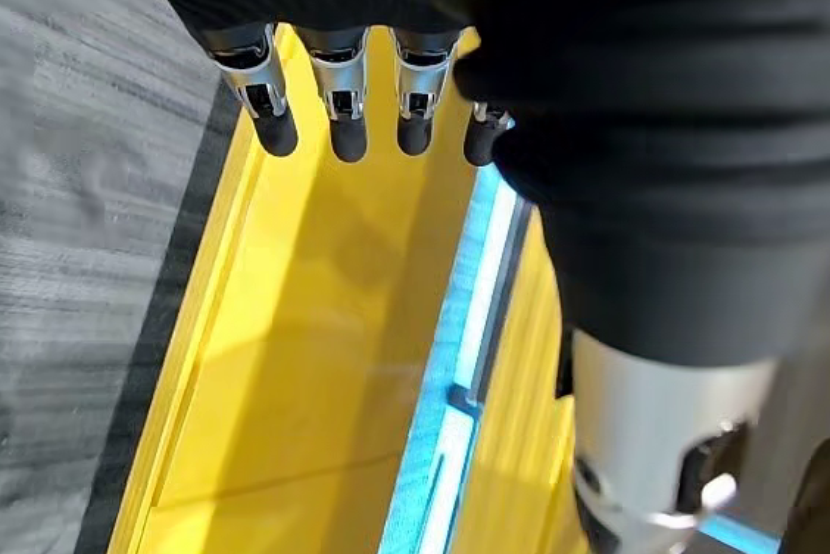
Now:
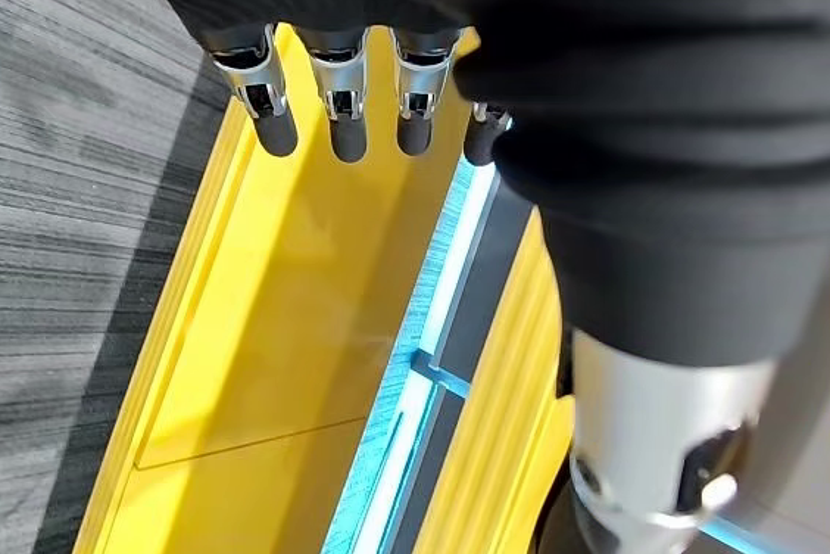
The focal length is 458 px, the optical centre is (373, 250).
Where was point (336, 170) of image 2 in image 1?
[347, 186]
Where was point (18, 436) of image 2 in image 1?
[41, 478]
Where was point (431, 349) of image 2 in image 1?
[468, 383]
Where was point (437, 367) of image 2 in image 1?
[475, 401]
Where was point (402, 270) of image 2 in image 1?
[432, 291]
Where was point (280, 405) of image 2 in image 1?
[306, 440]
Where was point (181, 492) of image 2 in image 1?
[202, 538]
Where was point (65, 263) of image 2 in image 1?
[86, 296]
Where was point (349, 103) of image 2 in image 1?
on the gripper
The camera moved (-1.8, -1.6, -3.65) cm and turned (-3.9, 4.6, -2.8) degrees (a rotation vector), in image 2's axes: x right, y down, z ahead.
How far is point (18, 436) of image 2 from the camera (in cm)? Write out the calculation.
Same point in image 1: (41, 478)
Lens distortion: small
Without the rotation = (41, 478) rotated by (3.9, -4.6, 2.8) degrees = (-18, 436)
Shift in x = -18 − 18 = -36 px
Pixels from centre = -18 − 373 = -391 px
Depth = (focal length × move right − pixels from centre × move ahead) / shift = (458 × (-1.8) − (-391) × (-3.65)) / (-36) = (-824.4 − 1427.15) / (-36) = -2251.55 / (-36) = 62.5 cm
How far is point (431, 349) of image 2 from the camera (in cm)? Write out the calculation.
Same point in image 1: (468, 383)
Lens distortion: small
Without the rotation = (468, 383) rotated by (3.9, -4.6, 2.8) degrees = (423, 352)
Shift in x = 423 − 431 = -8 px, too small to triangulate
Depth by eye ≈ 117.4 cm
